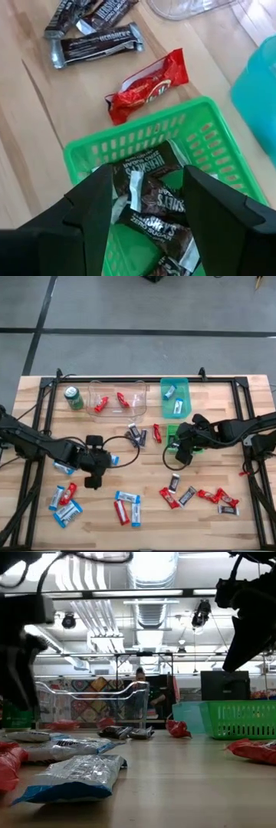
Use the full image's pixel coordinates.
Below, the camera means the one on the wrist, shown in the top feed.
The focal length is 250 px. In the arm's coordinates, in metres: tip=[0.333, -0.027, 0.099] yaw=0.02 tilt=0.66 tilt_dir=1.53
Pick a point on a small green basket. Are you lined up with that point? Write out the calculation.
Small green basket: pixel (139, 139)
Where the gripper would land if it went straight down: (139, 194)
Offset right in the picture: about -0.001 m
Offset up in the picture: about 0.040 m
Picture right, in the arm's axes = (cos(yaw), sin(yaw)) = (cos(0.02), sin(0.02)) = (1.000, 0.020)
Picture up, in the arm's axes = (-sin(yaw), cos(yaw)) = (-0.020, 1.000)
Move = offset right * picture right + offset up * picture up = -0.001 * (1.000, 0.020) + 0.040 * (-0.020, 1.000) = (-0.002, 0.040) m
New position = tip + move = (0.333, -0.027) + (-0.002, 0.040) = (0.331, 0.013) m
Length of the move = sqrt((-0.002)^2 + 0.040^2) = 0.040 m
Lined up (within 0.02 m)? 0.040 >= 0.02, so no
